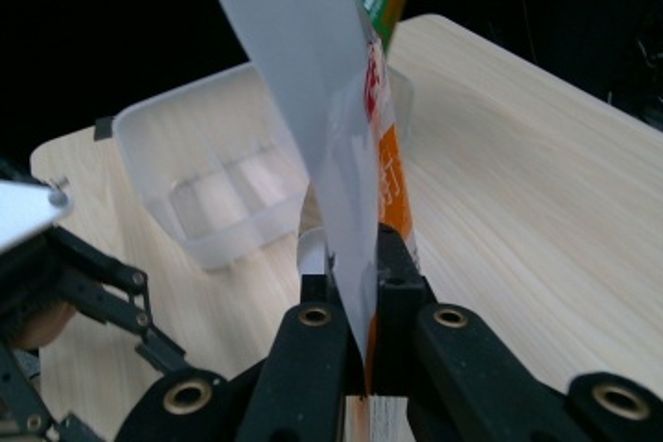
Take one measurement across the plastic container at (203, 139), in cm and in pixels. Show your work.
True size ≈ 16.3 cm
Opposite edges: (176, 89), (255, 247)
Apparent size = sqrt((255 - 176)^2 + (247 - 89)^2) = 177 px
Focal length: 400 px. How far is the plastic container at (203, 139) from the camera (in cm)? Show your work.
Depth = focal length * true size / apparent size = 400 * 16.3 / 177 = 36.8 cm
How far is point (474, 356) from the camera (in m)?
0.060
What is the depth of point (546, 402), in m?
0.051
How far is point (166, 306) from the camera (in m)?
0.325
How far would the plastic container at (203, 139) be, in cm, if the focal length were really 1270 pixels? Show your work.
Depth = focal length * true size / apparent size = 1270 * 16.3 / 177 = 117.0 cm
